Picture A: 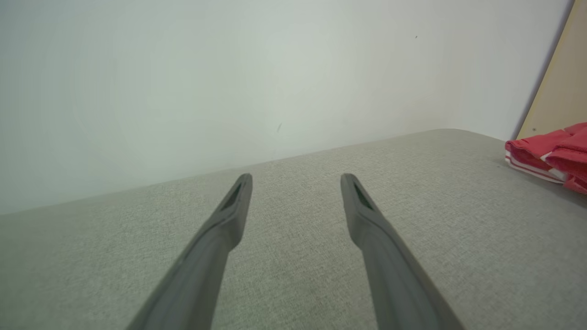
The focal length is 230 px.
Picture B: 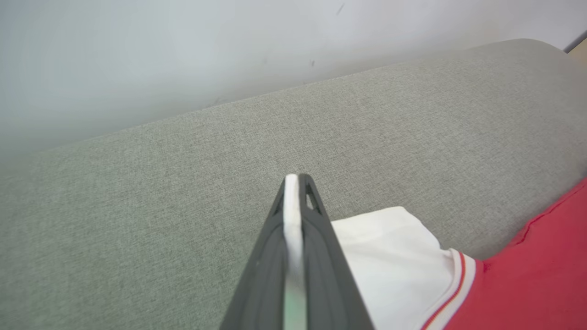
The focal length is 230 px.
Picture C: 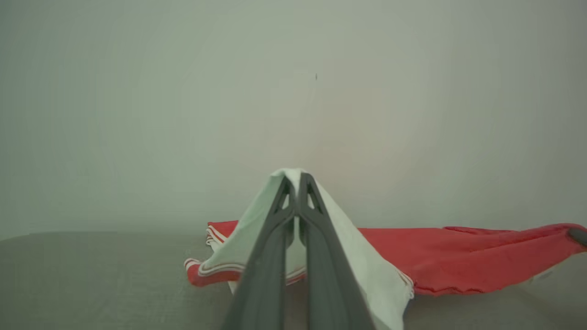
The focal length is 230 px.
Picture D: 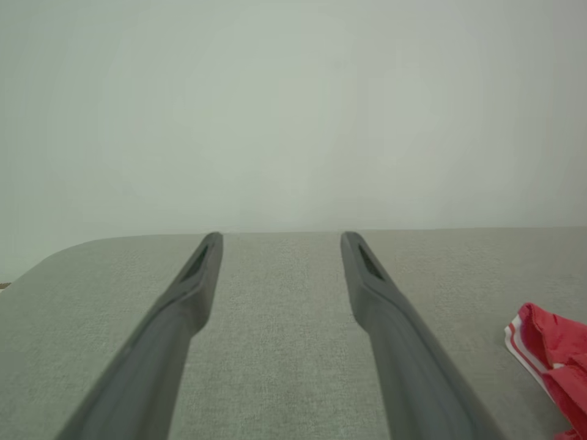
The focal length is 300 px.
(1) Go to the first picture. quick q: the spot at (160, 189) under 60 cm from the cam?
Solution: yes
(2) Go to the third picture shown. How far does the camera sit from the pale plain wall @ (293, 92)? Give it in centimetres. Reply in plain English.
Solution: The depth of the pale plain wall @ (293, 92) is 40.7 cm.
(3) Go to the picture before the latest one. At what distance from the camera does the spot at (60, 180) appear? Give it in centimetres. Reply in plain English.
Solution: The depth of the spot at (60, 180) is 39.8 cm.
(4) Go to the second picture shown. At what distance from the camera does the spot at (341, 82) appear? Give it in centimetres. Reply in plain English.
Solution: The camera depth at the spot at (341, 82) is 26.4 cm.
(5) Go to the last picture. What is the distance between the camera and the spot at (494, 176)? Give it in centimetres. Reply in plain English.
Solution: The spot at (494, 176) lies at roughly 61.1 cm from the camera.
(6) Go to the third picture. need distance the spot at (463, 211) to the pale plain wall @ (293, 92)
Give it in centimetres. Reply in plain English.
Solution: The pale plain wall @ (293, 92) lies at a distance from the spot at (463, 211) of about 50.7 cm.
